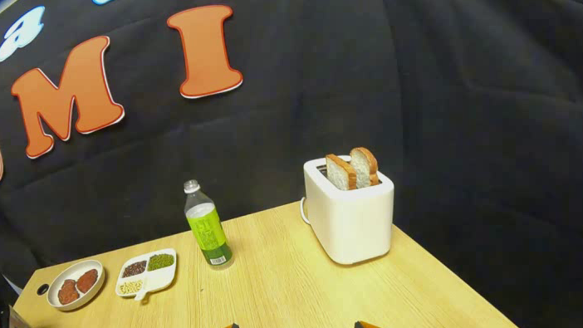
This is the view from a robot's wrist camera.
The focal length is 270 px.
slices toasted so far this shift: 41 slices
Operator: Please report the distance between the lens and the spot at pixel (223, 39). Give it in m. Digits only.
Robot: 0.611
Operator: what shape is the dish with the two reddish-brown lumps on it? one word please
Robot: round
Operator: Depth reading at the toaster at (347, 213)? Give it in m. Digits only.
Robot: 0.423
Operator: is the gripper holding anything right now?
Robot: no, it doesn't look like it's holding anything.
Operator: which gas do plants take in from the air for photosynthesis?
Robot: carbon dioxide
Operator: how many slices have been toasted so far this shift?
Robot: 41 slices
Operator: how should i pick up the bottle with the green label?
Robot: grip it gently around the middle and keep it upright so the plastic doesn't get crushed.
